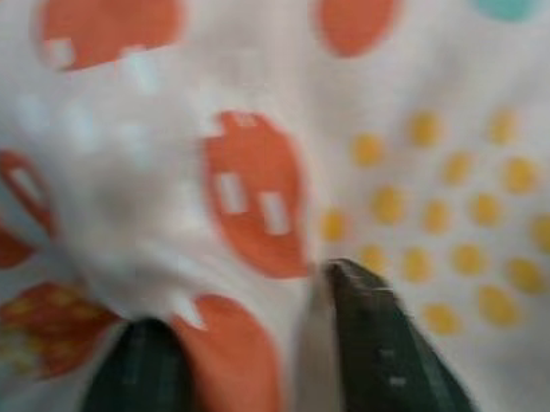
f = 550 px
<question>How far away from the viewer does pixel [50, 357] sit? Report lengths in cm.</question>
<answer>12.4 centimetres</answer>
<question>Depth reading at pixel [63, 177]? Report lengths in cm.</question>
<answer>8.2 centimetres</answer>
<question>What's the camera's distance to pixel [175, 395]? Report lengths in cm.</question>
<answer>7.2 centimetres</answer>
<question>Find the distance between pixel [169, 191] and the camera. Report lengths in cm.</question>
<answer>8.3 centimetres</answer>
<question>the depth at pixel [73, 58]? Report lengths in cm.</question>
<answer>8.3 centimetres</answer>
